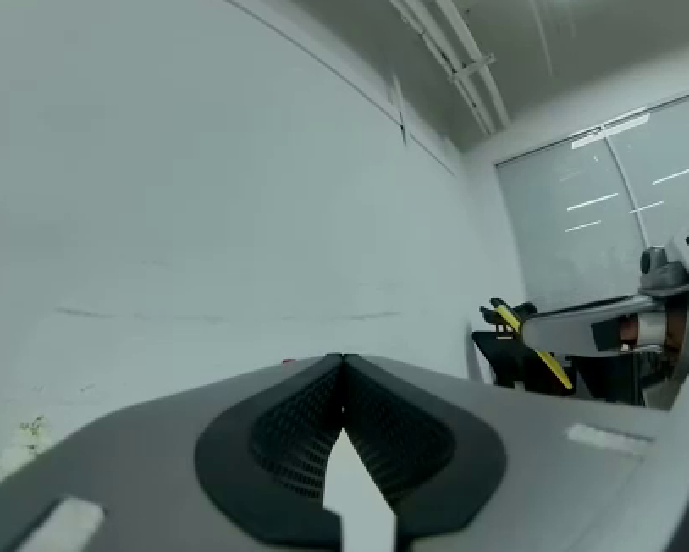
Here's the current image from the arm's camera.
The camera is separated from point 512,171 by 2059 millimetres.
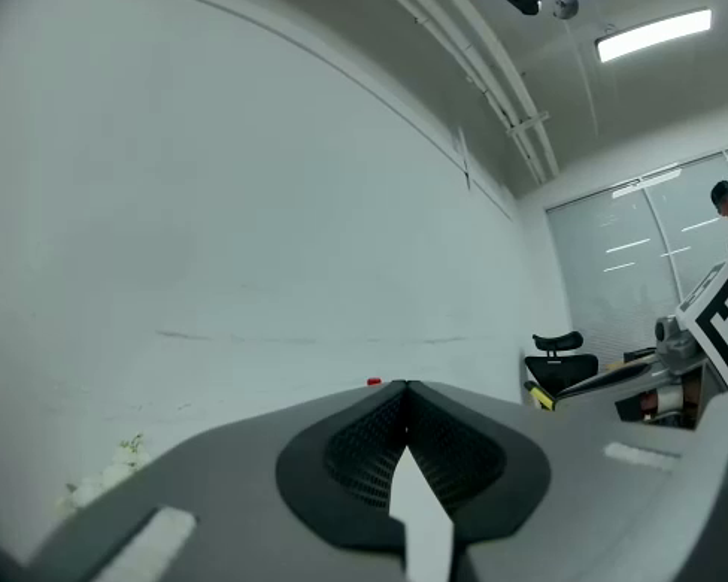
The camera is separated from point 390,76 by 1020 millimetres.
